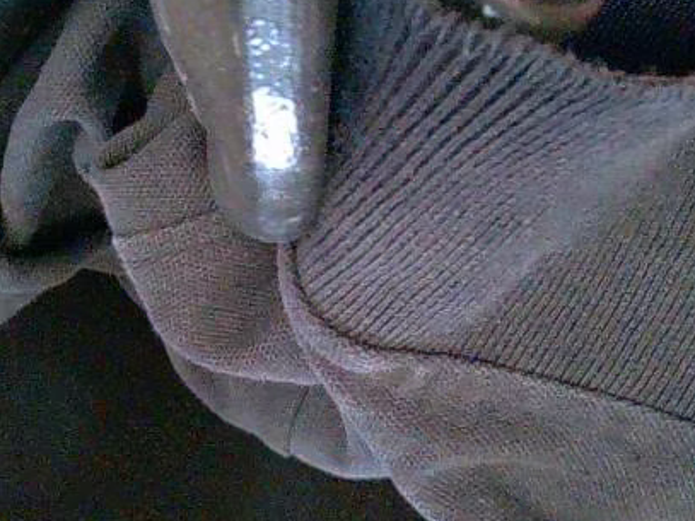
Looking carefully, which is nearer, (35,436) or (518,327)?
(518,327)

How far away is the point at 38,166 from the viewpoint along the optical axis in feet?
0.408

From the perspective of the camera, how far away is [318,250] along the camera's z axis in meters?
0.085

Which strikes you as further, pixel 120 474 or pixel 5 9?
pixel 120 474

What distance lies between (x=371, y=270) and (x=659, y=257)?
0.047 meters

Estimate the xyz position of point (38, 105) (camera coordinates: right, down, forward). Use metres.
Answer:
(-0.053, -0.027, 0.116)

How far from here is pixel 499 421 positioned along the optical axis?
10.4 centimetres

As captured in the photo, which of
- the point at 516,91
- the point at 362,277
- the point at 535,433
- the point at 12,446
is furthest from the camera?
the point at 12,446

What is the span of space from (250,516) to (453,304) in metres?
0.207

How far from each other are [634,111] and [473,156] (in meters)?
0.015

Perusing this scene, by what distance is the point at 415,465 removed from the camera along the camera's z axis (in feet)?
0.344

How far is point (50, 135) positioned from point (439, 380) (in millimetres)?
80

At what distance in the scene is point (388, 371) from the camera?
0.096 m

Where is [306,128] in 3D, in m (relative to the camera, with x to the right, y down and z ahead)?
(-0.004, -0.012, 0.064)

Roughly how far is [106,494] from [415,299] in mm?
195

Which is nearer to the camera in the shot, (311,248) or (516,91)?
(516,91)

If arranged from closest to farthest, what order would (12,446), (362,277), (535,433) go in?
(362,277) < (535,433) < (12,446)

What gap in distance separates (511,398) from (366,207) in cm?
4.3

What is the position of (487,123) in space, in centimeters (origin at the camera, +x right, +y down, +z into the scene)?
(1.3, -1.3, 6.5)

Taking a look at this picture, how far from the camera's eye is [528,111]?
2.52 inches

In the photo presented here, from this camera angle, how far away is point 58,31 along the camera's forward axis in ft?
0.385

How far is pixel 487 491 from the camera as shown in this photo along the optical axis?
0.110m

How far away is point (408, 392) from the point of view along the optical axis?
0.323 ft
